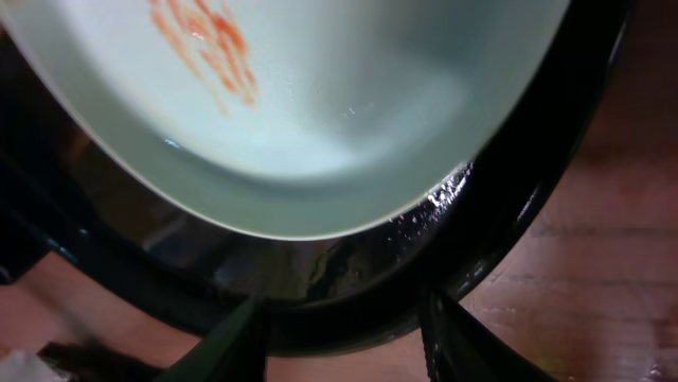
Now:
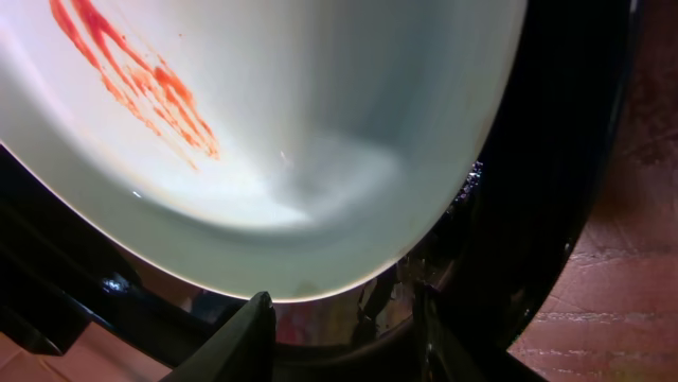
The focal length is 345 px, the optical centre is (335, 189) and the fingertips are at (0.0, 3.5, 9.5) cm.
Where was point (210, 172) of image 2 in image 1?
[242, 119]
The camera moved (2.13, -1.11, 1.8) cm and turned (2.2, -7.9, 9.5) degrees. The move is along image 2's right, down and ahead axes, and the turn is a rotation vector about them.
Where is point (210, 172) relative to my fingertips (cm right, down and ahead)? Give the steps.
Match in image 1: (242, 119)
Lens distortion: small
Corrected for the turn = (242, 119) rotated by (-2.2, 7.9, -9.5) degrees = (283, 146)
Shift in x = 283 - 210 = 73 px
Pixels from centre = 283 - 335 = -52 px
Depth = (focal length · move right - pixels from centre · move ahead) / shift = (345 · 2.13 - (-52) · 1.8) / 73 = (734.85 - (-93.6)) / 73 = 828.45 / 73 = 11.3 cm
Right of the camera = (x - centre x) · depth / focal length = (210 - 335) · 11.3 / 345 = -4.1 cm
Down from the camera = (y - centre y) · depth / focal length = (172 - 189) · 11.3 / 345 = -0.6 cm
Offset = (right, down, depth) - fingertips = (-4.1, -0.6, 11.3) - (0.0, 3.5, 9.5) = (-4.1, -4.1, 1.8) cm
Is that point where the fingertips would close? no
